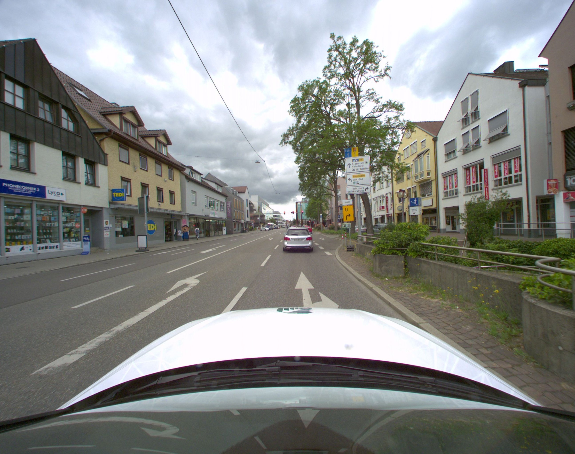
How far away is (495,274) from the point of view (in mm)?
3398

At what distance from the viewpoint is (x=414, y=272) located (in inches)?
214

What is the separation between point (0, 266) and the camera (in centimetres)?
991

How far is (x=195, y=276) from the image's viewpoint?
657 centimetres

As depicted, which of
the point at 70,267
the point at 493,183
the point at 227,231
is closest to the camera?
the point at 70,267

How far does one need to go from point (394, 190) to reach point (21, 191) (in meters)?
41.5

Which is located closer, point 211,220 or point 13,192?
point 13,192

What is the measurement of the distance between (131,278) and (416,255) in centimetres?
821

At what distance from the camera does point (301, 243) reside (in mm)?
12071

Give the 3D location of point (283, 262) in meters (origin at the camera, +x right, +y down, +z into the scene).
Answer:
(-0.35, 1.55, 9.25)

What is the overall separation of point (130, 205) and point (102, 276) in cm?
1232

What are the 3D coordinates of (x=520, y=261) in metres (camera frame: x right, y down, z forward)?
(12.82, 1.95, 12.02)

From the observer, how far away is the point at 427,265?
493 centimetres

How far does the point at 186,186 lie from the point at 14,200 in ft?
58.3

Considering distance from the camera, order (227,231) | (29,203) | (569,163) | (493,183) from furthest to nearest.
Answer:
(227,231)
(493,183)
(569,163)
(29,203)

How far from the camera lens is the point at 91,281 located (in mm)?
6288

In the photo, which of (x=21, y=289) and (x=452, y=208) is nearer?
(x=21, y=289)

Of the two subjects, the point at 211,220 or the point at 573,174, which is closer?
the point at 573,174

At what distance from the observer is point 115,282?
19.7 ft

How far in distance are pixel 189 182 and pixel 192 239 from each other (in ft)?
24.8

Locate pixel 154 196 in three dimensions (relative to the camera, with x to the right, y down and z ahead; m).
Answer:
(-13.63, -2.83, 21.43)

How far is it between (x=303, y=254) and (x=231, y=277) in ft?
18.3

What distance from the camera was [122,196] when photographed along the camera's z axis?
16.2 metres
